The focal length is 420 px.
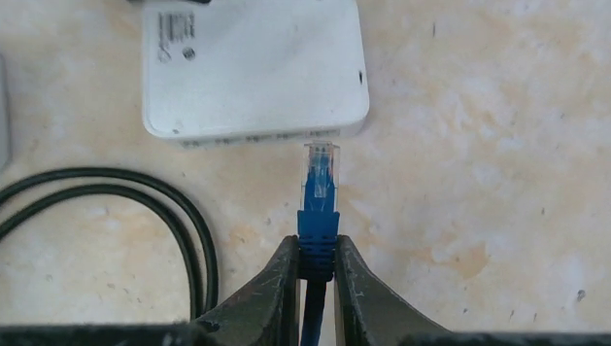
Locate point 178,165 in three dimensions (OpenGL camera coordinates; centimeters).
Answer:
(-6.2, 0.3, -21.1)

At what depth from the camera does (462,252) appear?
0.201 m

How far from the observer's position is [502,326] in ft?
0.631

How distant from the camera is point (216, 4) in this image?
207 millimetres

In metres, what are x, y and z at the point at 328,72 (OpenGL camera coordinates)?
(0.011, 0.047, -0.199)

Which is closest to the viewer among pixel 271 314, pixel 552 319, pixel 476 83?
pixel 271 314

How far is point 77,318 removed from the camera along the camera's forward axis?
0.197 m

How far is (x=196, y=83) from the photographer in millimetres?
197

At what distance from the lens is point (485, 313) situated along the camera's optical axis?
7.63 inches

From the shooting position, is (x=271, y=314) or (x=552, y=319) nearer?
(x=271, y=314)

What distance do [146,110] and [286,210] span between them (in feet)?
0.257

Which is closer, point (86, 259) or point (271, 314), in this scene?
point (271, 314)

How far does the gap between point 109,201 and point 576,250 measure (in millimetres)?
232

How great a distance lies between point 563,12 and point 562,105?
57 millimetres

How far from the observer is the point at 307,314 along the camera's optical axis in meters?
0.131

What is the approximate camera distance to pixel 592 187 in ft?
0.683

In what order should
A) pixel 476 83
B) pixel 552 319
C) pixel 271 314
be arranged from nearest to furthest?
pixel 271 314
pixel 552 319
pixel 476 83

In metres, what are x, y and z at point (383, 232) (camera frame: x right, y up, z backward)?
(0.038, -0.029, -0.203)

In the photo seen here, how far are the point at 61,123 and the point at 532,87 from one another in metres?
0.245

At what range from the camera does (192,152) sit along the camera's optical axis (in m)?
0.213

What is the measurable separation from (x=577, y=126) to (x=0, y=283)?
296mm

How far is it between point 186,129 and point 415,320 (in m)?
0.145
